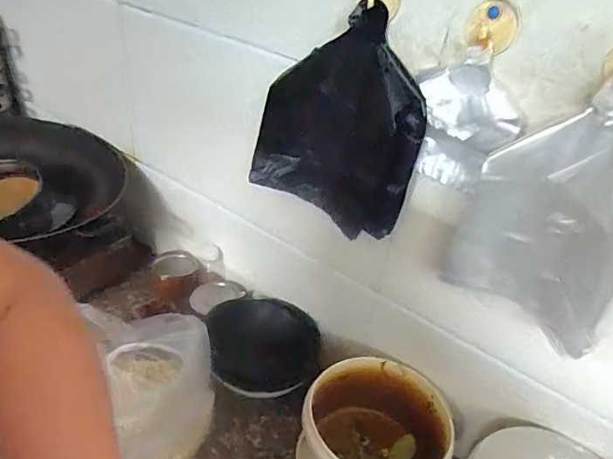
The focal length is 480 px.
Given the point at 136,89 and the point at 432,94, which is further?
the point at 136,89

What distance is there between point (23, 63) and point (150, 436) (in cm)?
108.1

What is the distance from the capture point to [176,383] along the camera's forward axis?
0.64 metres

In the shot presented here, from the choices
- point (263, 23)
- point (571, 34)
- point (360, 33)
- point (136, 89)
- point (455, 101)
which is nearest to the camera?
point (571, 34)

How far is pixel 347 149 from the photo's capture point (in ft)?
2.18

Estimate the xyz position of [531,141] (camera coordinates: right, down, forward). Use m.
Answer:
(0.226, -0.088, 0.502)

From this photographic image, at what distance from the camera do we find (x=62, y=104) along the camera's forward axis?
136.8cm

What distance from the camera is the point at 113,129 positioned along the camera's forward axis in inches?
54.92

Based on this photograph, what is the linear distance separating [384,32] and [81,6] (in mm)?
719

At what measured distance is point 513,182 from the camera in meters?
0.52

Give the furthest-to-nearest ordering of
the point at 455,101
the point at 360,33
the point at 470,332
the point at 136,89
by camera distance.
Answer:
1. the point at 136,89
2. the point at 470,332
3. the point at 360,33
4. the point at 455,101

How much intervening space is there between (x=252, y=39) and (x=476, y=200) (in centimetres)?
66.8

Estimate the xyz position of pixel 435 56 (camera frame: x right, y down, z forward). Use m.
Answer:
(0.143, -0.191, 0.559)

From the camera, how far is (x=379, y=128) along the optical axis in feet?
2.07

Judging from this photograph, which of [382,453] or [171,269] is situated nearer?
[382,453]

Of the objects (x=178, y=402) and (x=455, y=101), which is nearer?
(x=455, y=101)

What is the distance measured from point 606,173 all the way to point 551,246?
0.341 feet

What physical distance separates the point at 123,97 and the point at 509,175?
1.05 m

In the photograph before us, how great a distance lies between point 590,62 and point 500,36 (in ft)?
0.29

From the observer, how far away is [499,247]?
57.7 centimetres

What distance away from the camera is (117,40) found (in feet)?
3.36

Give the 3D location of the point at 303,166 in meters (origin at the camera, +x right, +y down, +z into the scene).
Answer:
(-0.005, -0.088, 0.691)

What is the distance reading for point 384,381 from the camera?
0.77m
